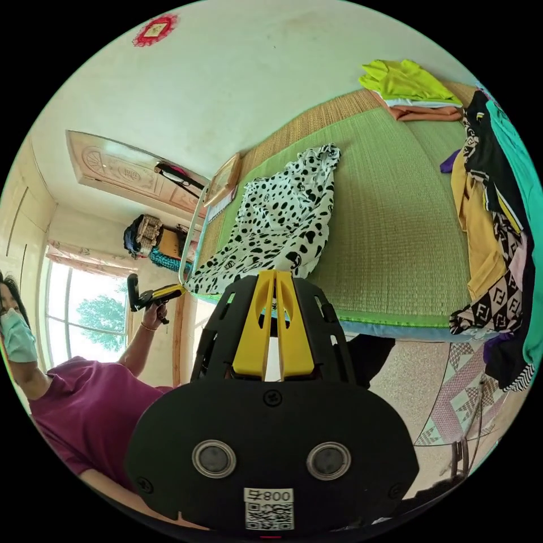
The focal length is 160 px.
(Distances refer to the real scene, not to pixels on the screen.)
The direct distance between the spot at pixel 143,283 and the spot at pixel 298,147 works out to 310.1 centimeters.
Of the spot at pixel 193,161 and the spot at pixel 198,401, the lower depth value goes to the spot at pixel 198,401.
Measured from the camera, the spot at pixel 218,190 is 89.2 centimeters away.
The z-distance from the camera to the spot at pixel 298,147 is 52.1 centimeters.
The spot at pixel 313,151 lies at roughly 42.5 centimeters from the camera.
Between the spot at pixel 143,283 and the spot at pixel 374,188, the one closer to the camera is the spot at pixel 374,188.
